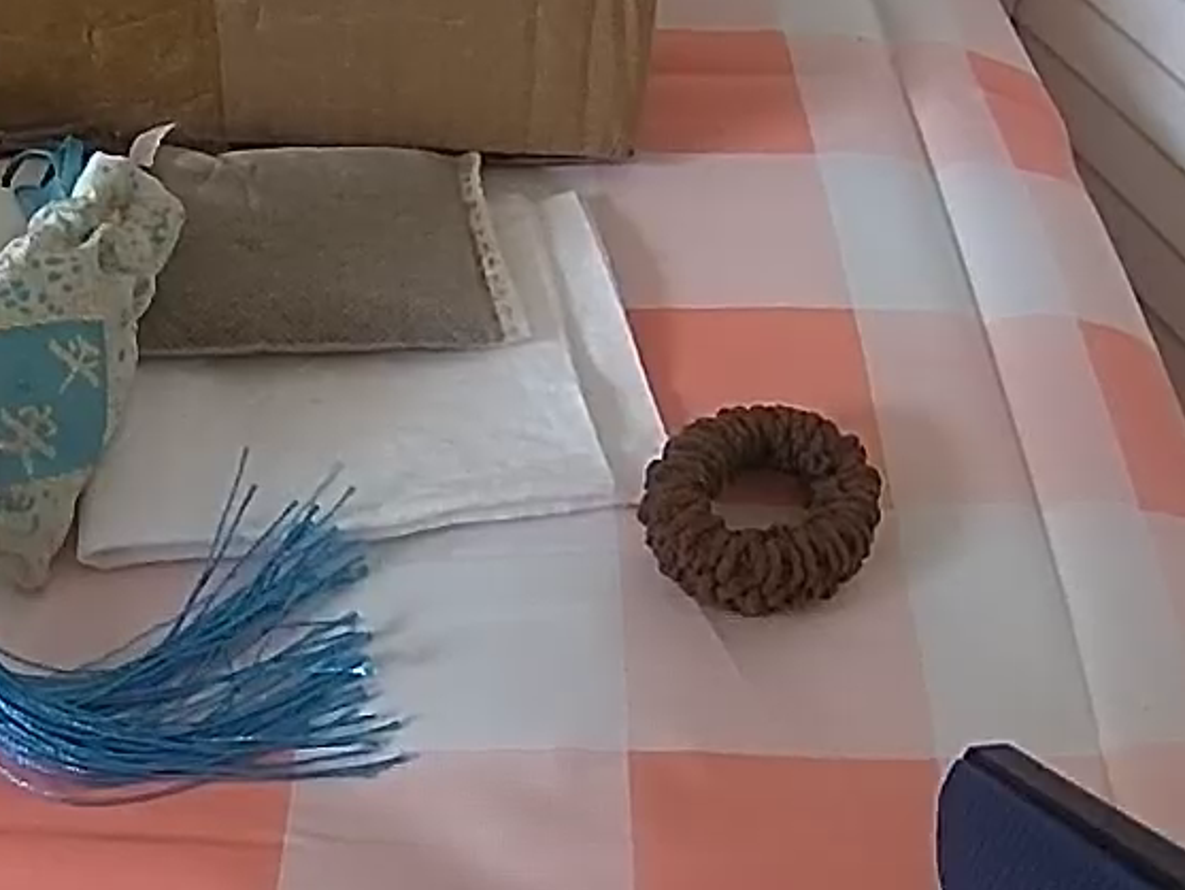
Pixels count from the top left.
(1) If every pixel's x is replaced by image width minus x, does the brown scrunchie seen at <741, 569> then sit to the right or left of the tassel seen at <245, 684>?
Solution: Left
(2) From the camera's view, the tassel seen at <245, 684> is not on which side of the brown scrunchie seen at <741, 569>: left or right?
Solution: Right
